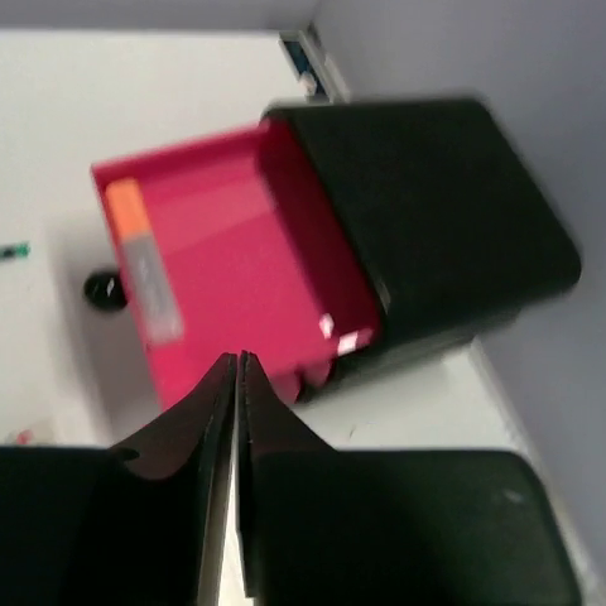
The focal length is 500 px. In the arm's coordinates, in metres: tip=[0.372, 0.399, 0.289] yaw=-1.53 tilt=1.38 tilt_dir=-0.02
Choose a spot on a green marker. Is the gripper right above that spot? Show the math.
Green marker: pixel (15, 251)
Going straight down, the gripper lands at: (141, 488)
Offset right in the picture ≈ -0.129 m
Offset up in the picture ≈ 0.185 m
Picture right, in the arm's axes = (cos(yaw), sin(yaw)) = (cos(-1.53), sin(-1.53)) = (0.041, -0.999)
Picture up, in the arm's axes = (-sin(yaw), cos(yaw)) = (0.999, 0.041)
Move = offset right × picture right + offset up × picture up = -0.129 × (0.041, -0.999) + 0.185 × (0.999, 0.041) = (0.180, 0.136) m
New position = tip + move = (0.372, 0.399) + (0.180, 0.136) = (0.552, 0.535) m
Length of the move = √(0.180² + 0.136²) = 0.226 m
Lined up (within 0.02 m)? 0.226 ≥ 0.02, so no
